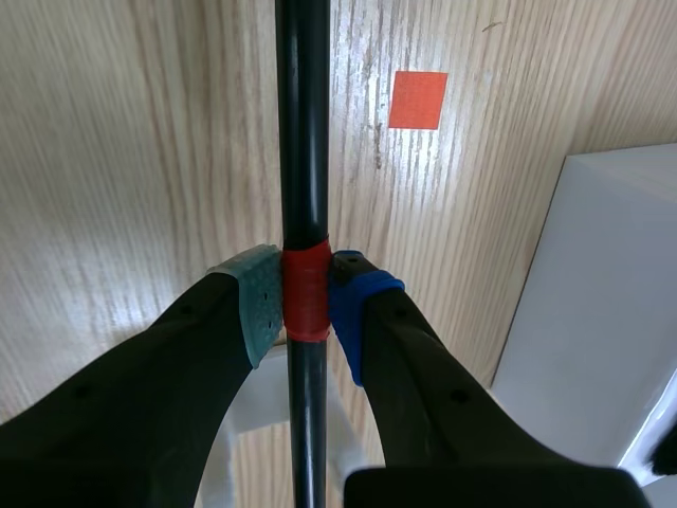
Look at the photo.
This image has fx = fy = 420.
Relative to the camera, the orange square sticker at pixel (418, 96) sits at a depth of 5.4 inches.
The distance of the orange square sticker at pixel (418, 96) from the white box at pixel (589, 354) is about 5.2 inches.
